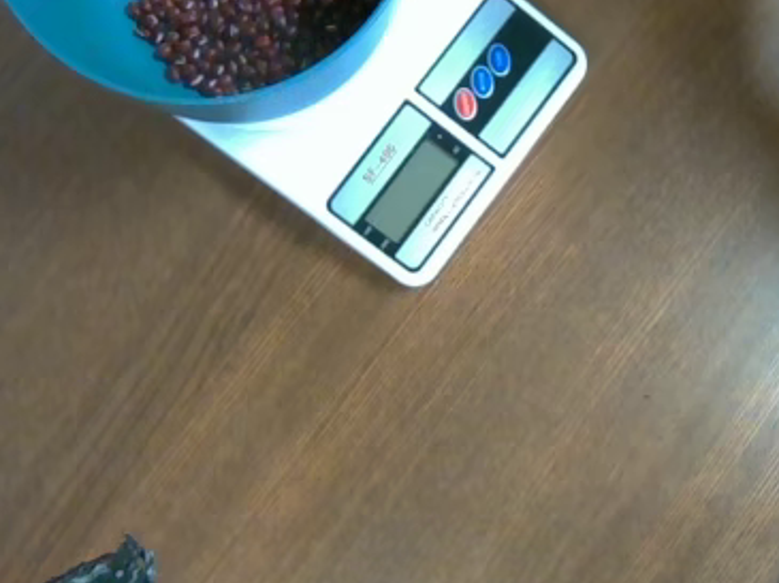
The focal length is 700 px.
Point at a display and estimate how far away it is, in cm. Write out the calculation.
Pixel: (427, 169)
Opposite edges: (380, 232), (442, 150)
Size in the image = √((442 − 380)² + (232 − 150)²) = 103 px
Physical size ≈ 5.1 cm
Distance from the camera = focal length × physical size ÷ size in the image = 700 × 5.1 ÷ 103 = 34.7 cm
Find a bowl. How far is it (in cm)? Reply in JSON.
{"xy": [67, 1], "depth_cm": 28.5}
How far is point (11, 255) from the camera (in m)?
0.35
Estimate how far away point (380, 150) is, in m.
0.34
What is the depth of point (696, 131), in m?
0.37
